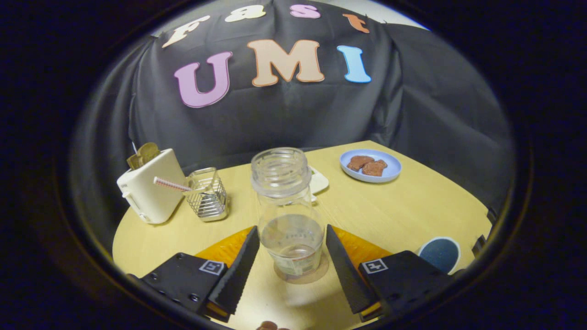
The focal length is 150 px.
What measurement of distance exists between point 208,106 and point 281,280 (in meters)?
0.659

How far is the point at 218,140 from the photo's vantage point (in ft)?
1.827

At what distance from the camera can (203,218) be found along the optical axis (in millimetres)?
247

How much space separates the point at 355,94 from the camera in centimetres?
63.0

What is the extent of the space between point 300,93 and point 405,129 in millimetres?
739

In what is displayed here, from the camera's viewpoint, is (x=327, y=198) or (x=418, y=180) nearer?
(x=327, y=198)

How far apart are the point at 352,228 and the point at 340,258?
18.1 centimetres

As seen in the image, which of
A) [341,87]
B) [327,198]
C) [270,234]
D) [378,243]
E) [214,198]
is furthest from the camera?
[341,87]

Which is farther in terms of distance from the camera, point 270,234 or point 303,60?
point 303,60

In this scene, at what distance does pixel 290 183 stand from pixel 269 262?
0.187 metres

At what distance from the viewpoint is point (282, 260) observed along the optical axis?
0.376 feet

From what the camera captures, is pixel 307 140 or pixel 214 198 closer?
pixel 214 198

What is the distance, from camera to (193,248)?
18.5 cm

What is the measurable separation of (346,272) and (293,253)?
0.052 m

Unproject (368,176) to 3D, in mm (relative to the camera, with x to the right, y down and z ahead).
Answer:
(182, 16, 354)

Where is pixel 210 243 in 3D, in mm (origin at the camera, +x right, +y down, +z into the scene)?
(-153, 148, 204)

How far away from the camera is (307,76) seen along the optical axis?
1.736 feet

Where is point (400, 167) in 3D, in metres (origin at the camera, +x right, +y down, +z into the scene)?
(0.311, -0.010, 0.378)

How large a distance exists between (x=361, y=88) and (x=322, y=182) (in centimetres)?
65.2

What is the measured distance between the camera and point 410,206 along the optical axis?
0.284 metres

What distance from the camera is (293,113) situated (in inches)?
23.58

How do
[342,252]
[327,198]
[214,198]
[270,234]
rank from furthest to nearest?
[327,198], [214,198], [270,234], [342,252]

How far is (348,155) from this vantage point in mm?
480
